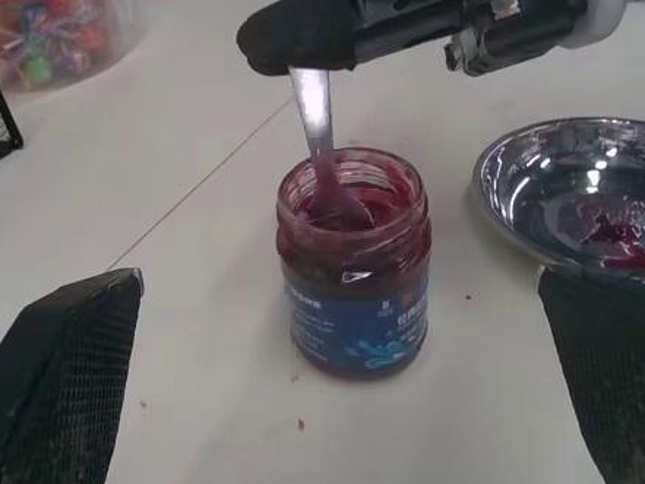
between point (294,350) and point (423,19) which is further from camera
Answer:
Point (294,350)
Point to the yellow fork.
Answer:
I can't answer that: there isn't a yellow fork in the photo.
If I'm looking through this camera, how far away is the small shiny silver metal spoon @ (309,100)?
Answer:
193 millimetres
